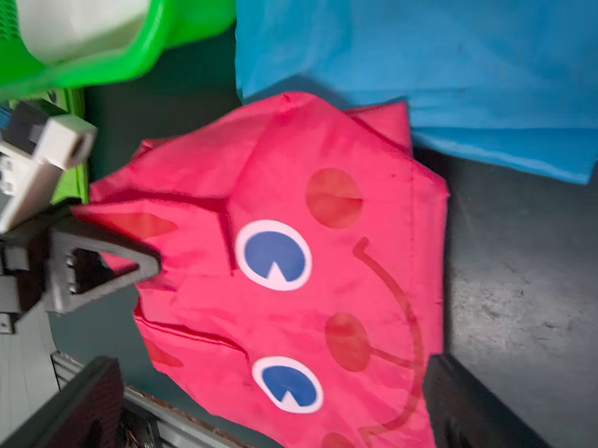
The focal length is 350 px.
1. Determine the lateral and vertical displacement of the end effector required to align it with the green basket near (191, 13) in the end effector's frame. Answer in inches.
left 1.7 / up 3.2
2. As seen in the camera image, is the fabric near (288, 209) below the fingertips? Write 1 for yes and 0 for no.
0
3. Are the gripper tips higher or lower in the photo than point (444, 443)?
higher
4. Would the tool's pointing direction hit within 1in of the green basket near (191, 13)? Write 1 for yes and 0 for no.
0
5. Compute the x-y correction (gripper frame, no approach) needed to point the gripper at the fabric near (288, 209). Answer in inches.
right 0.7 / down 0.9
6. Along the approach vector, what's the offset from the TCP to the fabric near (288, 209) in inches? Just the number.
5.1
